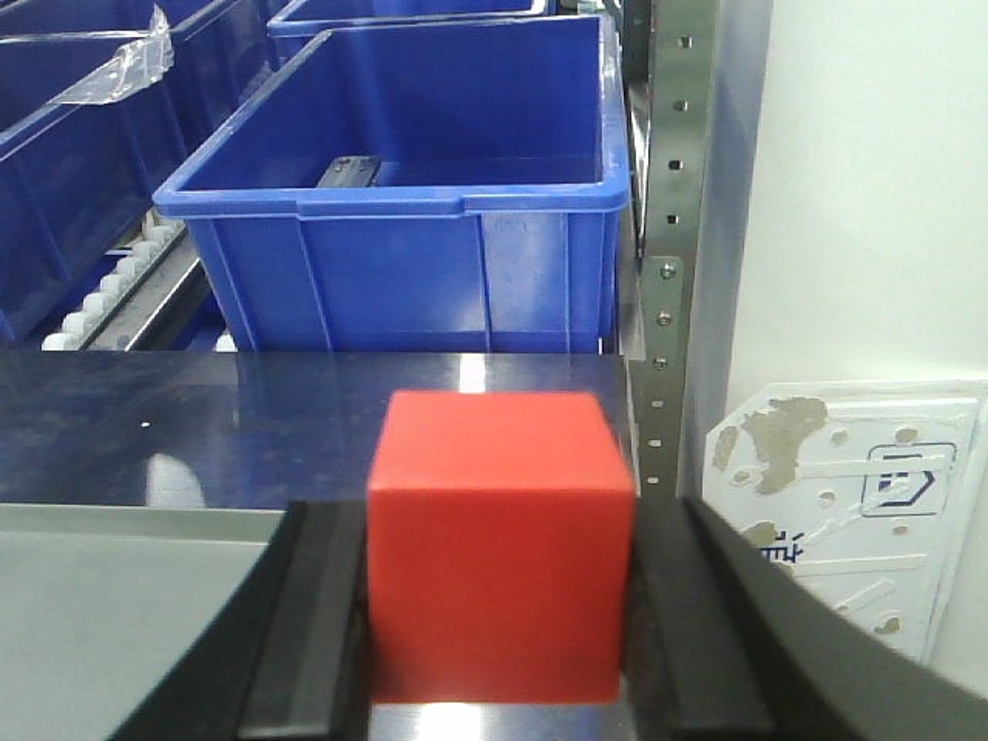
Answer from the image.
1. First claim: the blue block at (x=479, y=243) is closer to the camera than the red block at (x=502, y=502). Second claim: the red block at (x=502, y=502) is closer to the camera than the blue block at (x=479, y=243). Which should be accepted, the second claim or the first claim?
The second claim
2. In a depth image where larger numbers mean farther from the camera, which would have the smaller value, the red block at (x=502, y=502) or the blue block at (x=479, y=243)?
The red block
